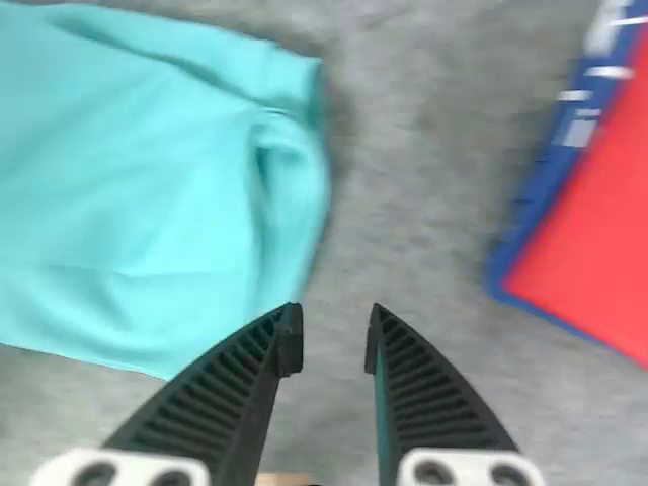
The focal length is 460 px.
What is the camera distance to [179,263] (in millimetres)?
217

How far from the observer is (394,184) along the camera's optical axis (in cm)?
22.7

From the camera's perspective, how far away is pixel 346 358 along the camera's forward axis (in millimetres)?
246

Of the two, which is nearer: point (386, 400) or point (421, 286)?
point (386, 400)

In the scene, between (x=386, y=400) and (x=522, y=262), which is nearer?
(x=386, y=400)

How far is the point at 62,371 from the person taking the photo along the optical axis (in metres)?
0.24

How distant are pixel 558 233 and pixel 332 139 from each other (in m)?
0.11

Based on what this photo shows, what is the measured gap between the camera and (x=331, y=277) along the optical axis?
237 millimetres

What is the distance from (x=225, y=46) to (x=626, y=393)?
10.85 inches

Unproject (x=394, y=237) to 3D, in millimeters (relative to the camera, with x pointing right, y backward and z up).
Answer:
(31, -233, 3)

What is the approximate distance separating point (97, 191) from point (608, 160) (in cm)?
22.9

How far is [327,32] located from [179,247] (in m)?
0.12

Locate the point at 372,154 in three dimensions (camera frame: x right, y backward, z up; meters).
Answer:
(0.019, -0.224, 0.044)

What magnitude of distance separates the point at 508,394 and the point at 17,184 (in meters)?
0.27

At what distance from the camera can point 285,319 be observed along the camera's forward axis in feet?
0.41

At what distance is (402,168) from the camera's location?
22.6cm

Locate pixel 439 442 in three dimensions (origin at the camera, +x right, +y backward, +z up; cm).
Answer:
(1.9, -8.2, -3.6)

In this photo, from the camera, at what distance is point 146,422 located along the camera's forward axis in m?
0.08

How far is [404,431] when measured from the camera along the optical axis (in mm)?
86

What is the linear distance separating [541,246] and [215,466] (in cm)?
16.8

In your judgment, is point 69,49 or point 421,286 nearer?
point 69,49

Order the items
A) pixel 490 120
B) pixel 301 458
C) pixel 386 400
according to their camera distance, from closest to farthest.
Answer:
1. pixel 386 400
2. pixel 490 120
3. pixel 301 458

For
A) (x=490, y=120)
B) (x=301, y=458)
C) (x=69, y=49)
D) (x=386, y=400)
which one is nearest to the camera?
(x=386, y=400)
